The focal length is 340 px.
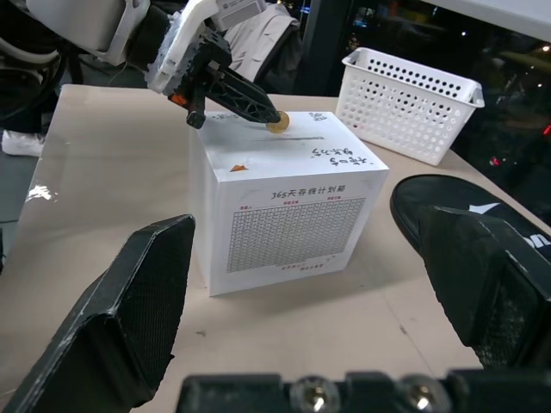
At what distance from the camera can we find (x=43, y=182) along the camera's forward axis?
43.1cm

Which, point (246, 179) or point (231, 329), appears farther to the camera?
point (231, 329)

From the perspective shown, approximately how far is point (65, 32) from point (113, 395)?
0.249m

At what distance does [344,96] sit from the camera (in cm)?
64.4

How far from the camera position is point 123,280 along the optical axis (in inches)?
2.51

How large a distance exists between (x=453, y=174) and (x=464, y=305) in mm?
586

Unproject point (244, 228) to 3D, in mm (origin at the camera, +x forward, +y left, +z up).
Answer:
(294, 22, -19)

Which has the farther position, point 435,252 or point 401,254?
point 401,254

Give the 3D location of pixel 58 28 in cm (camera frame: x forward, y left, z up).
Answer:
(22.4, 14.2, 11.8)

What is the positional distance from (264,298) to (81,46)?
0.886 ft

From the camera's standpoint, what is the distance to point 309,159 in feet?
0.989

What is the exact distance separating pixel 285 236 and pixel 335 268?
3.82 inches

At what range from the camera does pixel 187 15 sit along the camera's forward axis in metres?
0.225

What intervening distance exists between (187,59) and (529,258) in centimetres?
24.6

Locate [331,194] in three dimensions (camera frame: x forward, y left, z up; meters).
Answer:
(0.304, -0.054, 0.011)

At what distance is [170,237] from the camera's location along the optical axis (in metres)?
0.081

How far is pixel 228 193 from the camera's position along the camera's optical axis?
0.266m

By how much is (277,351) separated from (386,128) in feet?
1.512

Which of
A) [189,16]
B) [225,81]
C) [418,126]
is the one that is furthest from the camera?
[418,126]

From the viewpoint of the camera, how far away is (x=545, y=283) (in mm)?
59

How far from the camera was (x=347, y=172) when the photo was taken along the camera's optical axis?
0.295m

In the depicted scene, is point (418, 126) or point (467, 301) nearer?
point (467, 301)

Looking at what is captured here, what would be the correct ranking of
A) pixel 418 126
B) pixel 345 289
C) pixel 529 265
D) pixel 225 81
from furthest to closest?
pixel 418 126
pixel 345 289
pixel 225 81
pixel 529 265
